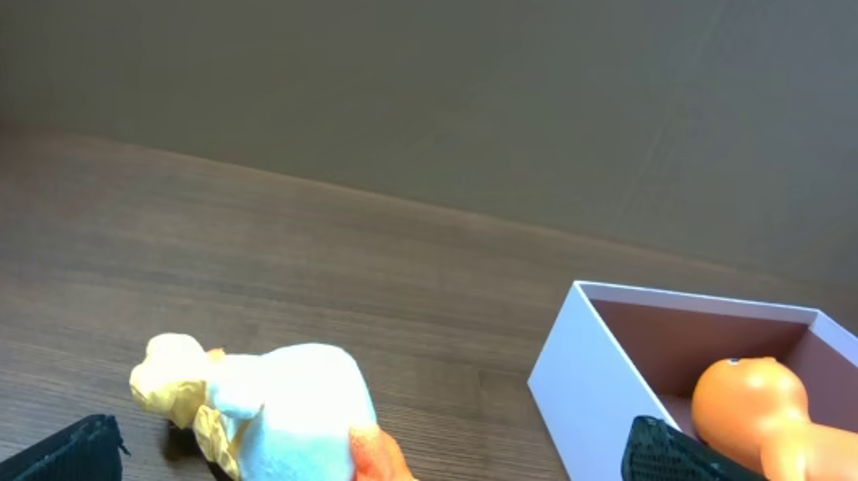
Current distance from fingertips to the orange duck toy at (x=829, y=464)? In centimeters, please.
Distance is 32.0 cm.

